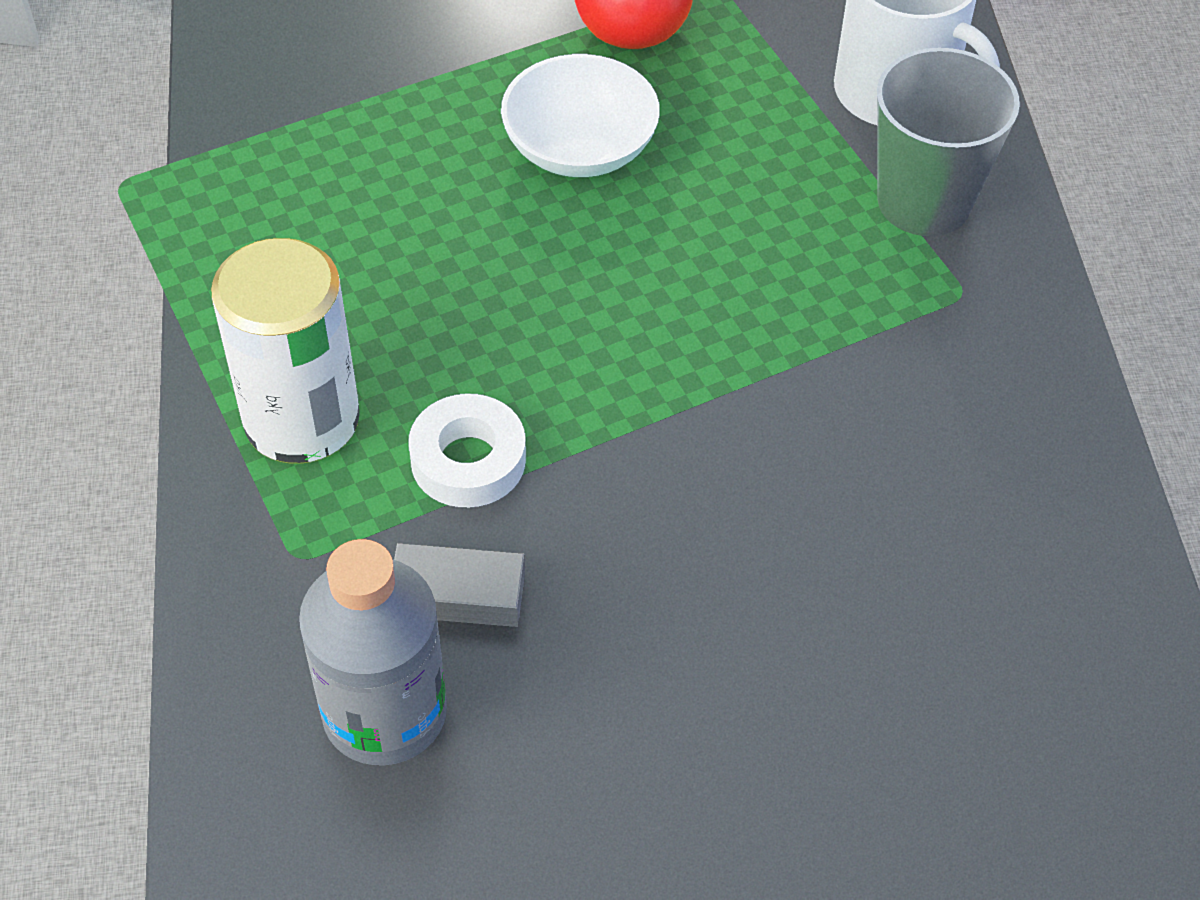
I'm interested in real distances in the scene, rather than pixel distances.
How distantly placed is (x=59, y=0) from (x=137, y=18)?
0.372 feet

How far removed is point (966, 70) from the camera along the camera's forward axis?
43.92 inches

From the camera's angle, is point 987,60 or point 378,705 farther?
point 987,60

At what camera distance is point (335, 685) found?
34.18 inches

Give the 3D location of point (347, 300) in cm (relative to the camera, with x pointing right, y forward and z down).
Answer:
(-15.2, 110.7, -9.0)

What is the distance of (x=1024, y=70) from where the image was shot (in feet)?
7.85

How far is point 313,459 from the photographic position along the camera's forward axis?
1031mm

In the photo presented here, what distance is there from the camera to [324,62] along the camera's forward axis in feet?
4.03

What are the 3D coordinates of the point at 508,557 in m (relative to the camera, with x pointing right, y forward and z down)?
(-0.049, 0.978, 0.057)

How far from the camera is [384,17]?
1254 mm

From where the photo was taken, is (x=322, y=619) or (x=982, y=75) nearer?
(x=322, y=619)

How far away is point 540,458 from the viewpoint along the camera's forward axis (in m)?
1.04

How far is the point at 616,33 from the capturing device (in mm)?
1201

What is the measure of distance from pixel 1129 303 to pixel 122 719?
1228mm

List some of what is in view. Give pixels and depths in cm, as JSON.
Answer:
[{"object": "cup", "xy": [945, 113], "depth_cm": 114.1}, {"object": "can", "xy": [287, 349], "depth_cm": 95.0}]

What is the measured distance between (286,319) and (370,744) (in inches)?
8.63

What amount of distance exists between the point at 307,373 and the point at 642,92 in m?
0.33

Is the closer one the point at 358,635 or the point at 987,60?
the point at 358,635
